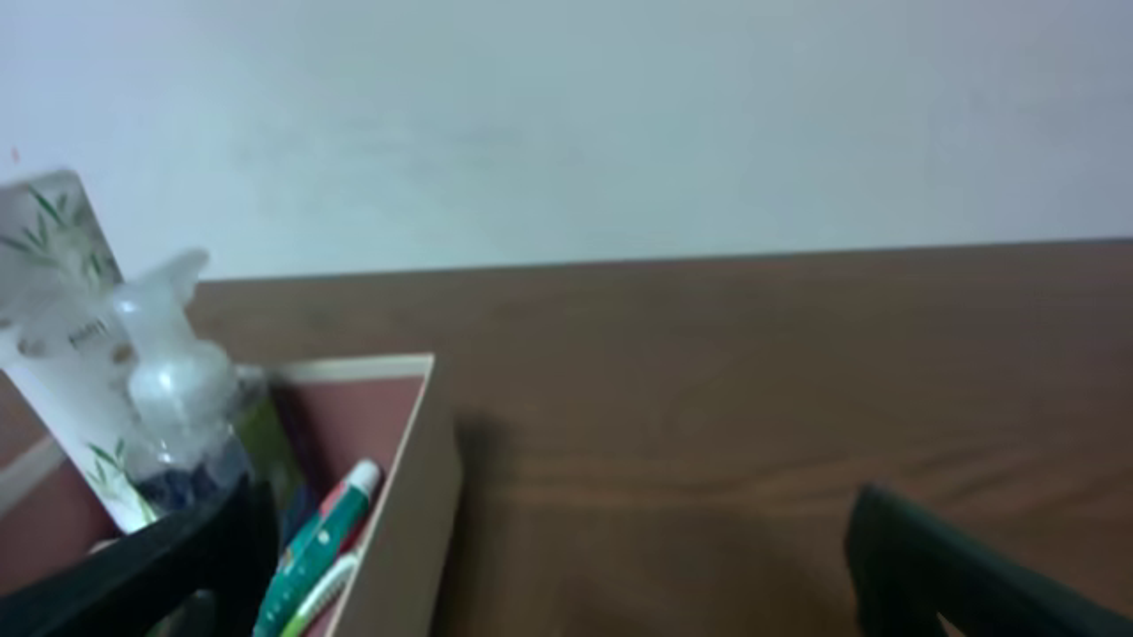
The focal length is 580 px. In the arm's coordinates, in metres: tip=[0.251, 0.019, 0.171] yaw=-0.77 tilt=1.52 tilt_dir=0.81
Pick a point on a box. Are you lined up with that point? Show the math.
Box: at (411, 478)
Where the gripper would land if lowered vertically: below the image
Gap right in the image ≈ -0.086 m
Gap up in the image ≈ 0.134 m
Image right, in the arm's axes = (cos(yaw), sin(yaw)) = (cos(-0.77), sin(-0.77)) = (0.718, -0.696)
Image up, in the arm's axes = (-sin(yaw), cos(yaw)) = (0.696, 0.718)
Move = gap right · image right + gap up · image up = -0.086 · (0.718, -0.696) + 0.134 · (0.696, 0.718) = (0.032, 0.156) m
New position = tip + move = (0.251, 0.019) + (0.032, 0.156) = (0.283, 0.175) m
Distance to move = √(0.032² + 0.156²) = 0.159 m
Lined up (within 0.02 m)? 0.159 ≥ 0.02, so no
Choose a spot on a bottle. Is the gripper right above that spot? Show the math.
Bottle: at (174, 383)
Where the gripper would land if lowered vertically: below the image
Gap right in the image ≈ -0.177 m
Gap up in the image ≈ 0.138 m
Image right, in the arm's axes = (cos(yaw), sin(yaw)) = (cos(-0.77), sin(-0.77)) = (0.718, -0.696)
Image up, in the arm's axes = (-sin(yaw), cos(yaw)) = (0.696, 0.718)
Move = gap right · image right + gap up · image up = -0.177 · (0.718, -0.696) + 0.138 · (0.696, 0.718) = (-0.031, 0.222) m
New position = tip + move = (0.251, 0.019) + (-0.031, 0.222) = (0.220, 0.241) m
Distance to move = √((-0.031)² + 0.222²) = 0.224 m
Lined up (within 0.02 m)? 0.224 ≥ 0.02, so no
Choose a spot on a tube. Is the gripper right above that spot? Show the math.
Tube: at (64, 337)
Where the gripper would land if lowered vertically: below the image
Gap right in the image ≈ -0.234 m
Gap up in the image ≈ 0.158 m
Image right, in the arm's axes = (cos(yaw), sin(yaw)) = (cos(-0.77), sin(-0.77)) = (0.718, -0.696)
Image up, in the arm's axes = (-sin(yaw), cos(yaw)) = (0.696, 0.718)
Move = gap right · image right + gap up · image up = -0.234 · (0.718, -0.696) + 0.158 · (0.696, 0.718) = (-0.058, 0.276) m
New position = tip + move = (0.251, 0.019) + (-0.058, 0.276) = (0.193, 0.295) m
Distance to move = √((-0.058)² + 0.276²) = 0.282 m
Lined up (within 0.02 m)? 0.282 ≥ 0.02, so no
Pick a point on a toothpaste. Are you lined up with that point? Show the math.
Toothpaste: at (319, 542)
Where the gripper would land if lowered vertically: below the image
Gap right in the image ≈ -0.151 m
Gap up in the image ≈ 0.143 m
Image right, in the arm's axes = (cos(yaw), sin(yaw)) = (cos(-0.77), sin(-0.77)) = (0.718, -0.696)
Image up, in the arm's axes = (-sin(yaw), cos(yaw)) = (0.696, 0.718)
Move = gap right · image right + gap up · image up = -0.151 · (0.718, -0.696) + 0.143 · (0.696, 0.718) = (-0.009, 0.208) m
New position = tip + move = (0.251, 0.019) + (-0.009, 0.208) = (0.242, 0.227) m
Distance to move = √((-0.009)² + 0.208²) = 0.208 m
Lined up (within 0.02 m)? 0.208 ≥ 0.02, so no
